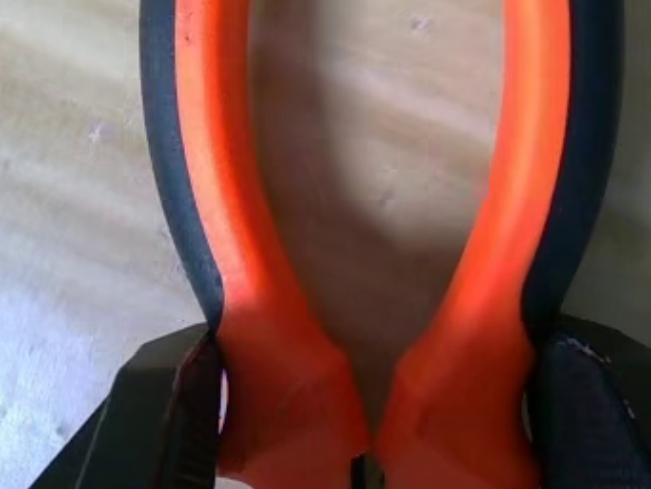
Question: depth of the point at (252, 50)
Report lengths in centimeters. Answer in a sentence.
Answer: The camera is 11 cm from the point at (252, 50).

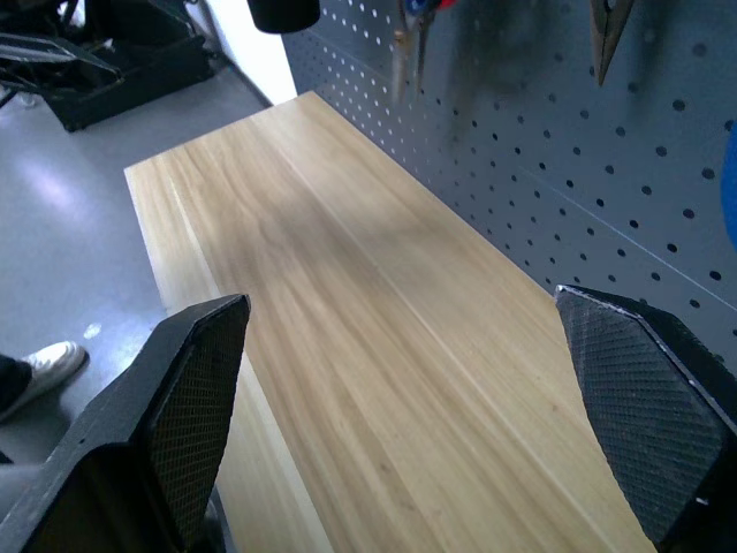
Question: depth of the point at (372, 370)
Report lengths in centimeters. Answer in a sentence.
Answer: The camera is 35 cm from the point at (372, 370).

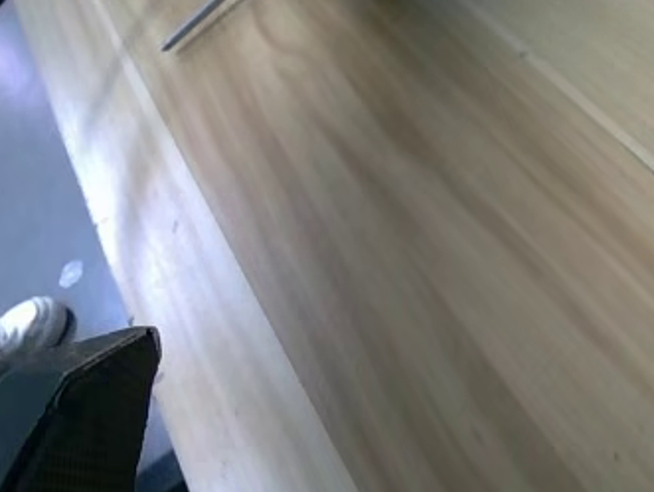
Question: depth of the point at (66, 12)
Report lengths in centimeters. Answer in a sentence.
Answer: The camera is 47 cm from the point at (66, 12).

